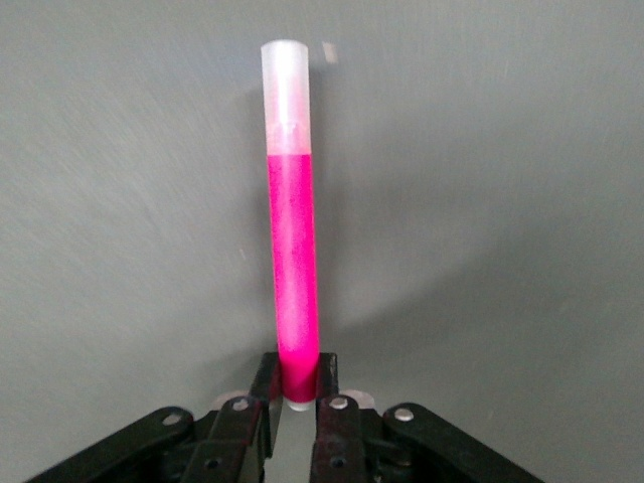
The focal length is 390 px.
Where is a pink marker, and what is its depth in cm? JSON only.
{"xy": [293, 262], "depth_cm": 13.8}
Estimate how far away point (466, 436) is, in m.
0.101
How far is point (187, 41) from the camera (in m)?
0.147
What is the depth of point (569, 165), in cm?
16.8
